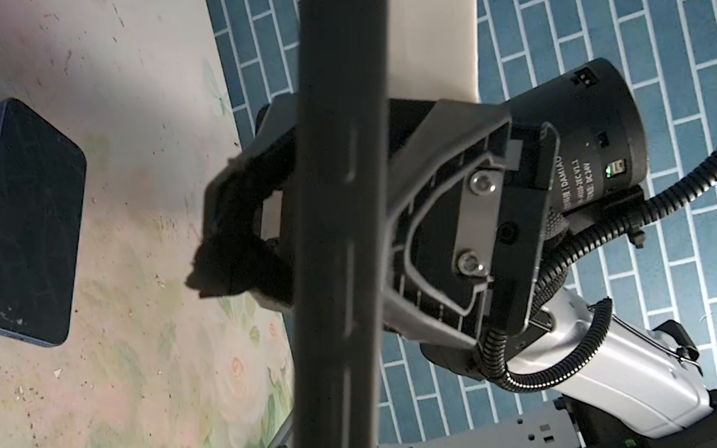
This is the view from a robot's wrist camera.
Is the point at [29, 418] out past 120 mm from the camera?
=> yes
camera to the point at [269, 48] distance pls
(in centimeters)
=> About 82.3 cm from the camera.
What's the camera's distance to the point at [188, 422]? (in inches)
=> Looks like 16.5 in.
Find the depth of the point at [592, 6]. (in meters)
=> 0.754 m from the camera.
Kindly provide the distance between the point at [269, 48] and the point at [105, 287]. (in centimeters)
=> I'd say 56.6 cm.
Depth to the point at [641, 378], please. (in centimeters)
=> Close to 29.1 cm.
